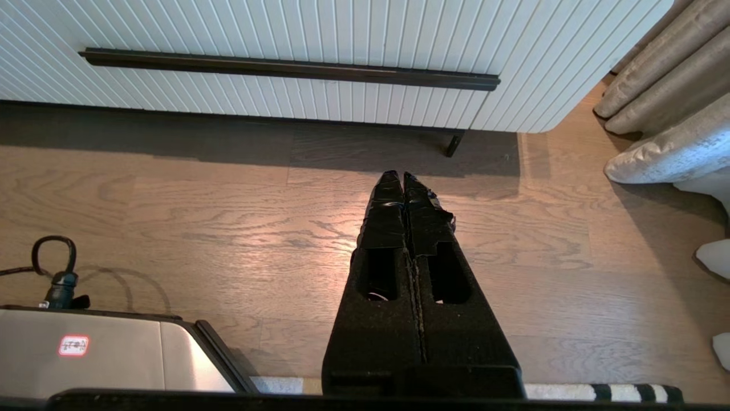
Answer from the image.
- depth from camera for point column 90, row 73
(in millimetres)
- Its depth is about 567 millimetres.
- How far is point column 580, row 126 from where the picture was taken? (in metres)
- About 0.813 metres.
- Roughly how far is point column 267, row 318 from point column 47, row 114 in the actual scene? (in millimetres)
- Best guess: 664 millimetres.
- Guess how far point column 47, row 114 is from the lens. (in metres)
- Roughly 0.784 metres from the viewpoint.
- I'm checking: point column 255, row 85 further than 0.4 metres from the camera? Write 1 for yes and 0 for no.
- 1
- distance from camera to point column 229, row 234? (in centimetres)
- Close to 71.3 centimetres.
